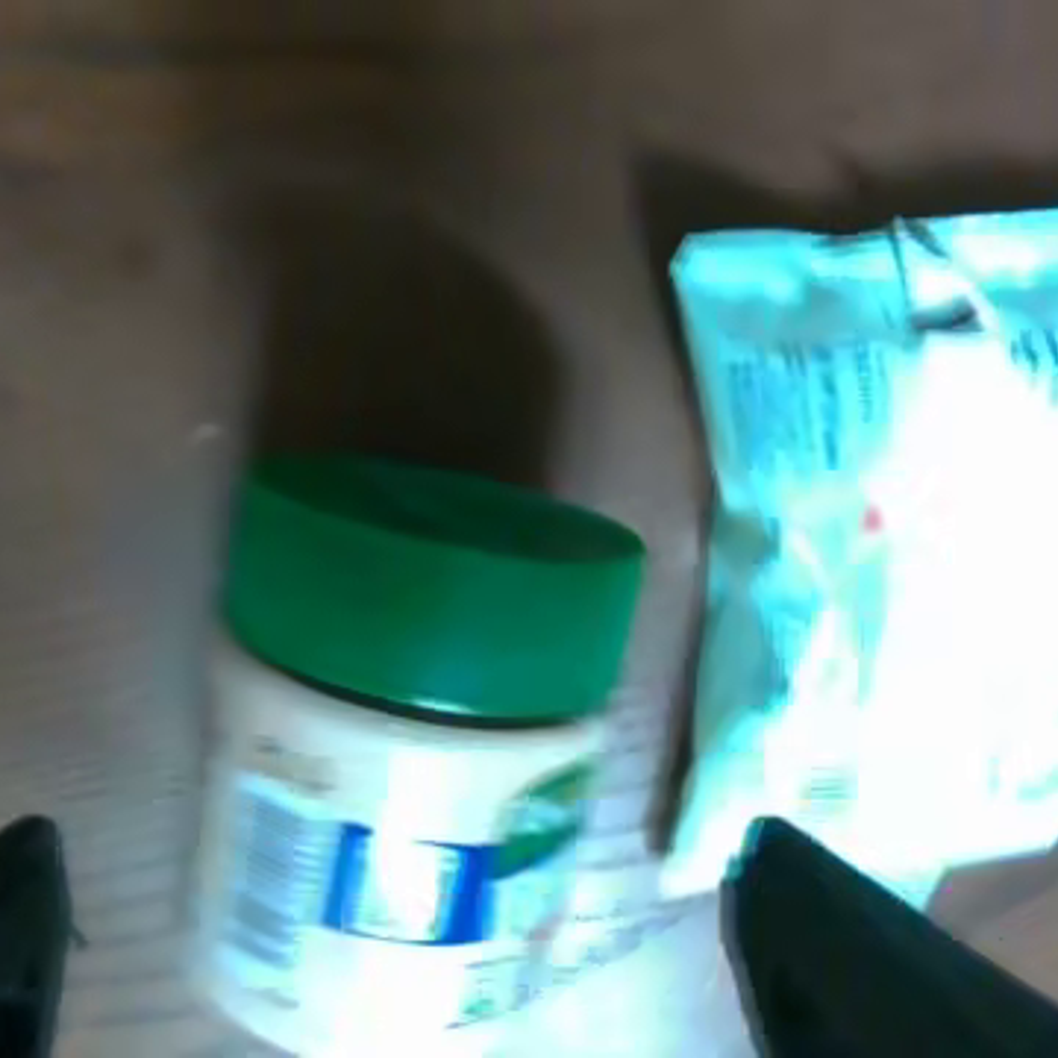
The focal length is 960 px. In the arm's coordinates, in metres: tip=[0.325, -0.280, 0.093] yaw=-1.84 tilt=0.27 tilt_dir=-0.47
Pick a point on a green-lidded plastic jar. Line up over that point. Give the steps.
Green-lidded plastic jar: pixel (430, 589)
Where the gripper would land: (373, 728)
Error right in the picture ≈ 0.008 m
Error up in the picture ≈ 0.020 m
Picture right, in the arm's axes = (cos(yaw), sin(yaw)) = (cos(-1.84), sin(-1.84)) = (-0.266, -0.964)
Picture up, in the arm's axes = (-sin(yaw), cos(yaw)) = (0.964, -0.266)
Move = error right × picture right + error up × picture up = 0.008 × (-0.266, -0.964) + 0.020 × (0.964, -0.266) = (0.017, -0.013) m
Target = tip + move = (0.325, -0.280) + (0.017, -0.013) = (0.342, -0.293) m
Length of the move = √(0.017² + (-0.013)²) = 0.021 m
Lined up to begin with (within 0.02 m)? 0.021 ≥ 0.02, so no
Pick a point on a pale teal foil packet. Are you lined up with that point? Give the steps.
Pale teal foil packet: pixel (921, 351)
Where the gripper would land: (373, 728)
Error right in the picture ≈ 0.090 m
Error up in the picture ≈ 0.052 m
Picture right, in the arm's axes = (cos(yaw), sin(yaw)) = (cos(-1.84), sin(-1.84)) = (-0.266, -0.964)
Picture up, in the arm's axes = (-sin(yaw), cos(yaw)) = (0.964, -0.266)
Move = error right × picture right + error up × picture up = 0.090 × (-0.266, -0.964) + 0.052 × (0.964, -0.266) = (0.026, -0.101) m
Target = tip + move = (0.325, -0.280) + (0.026, -0.101) = (0.351, -0.381) m
Length of the move = √(0.026² + (-0.101)²) = 0.104 m
Lined up (within 0.02 m)? 0.104 ≥ 0.02, so no
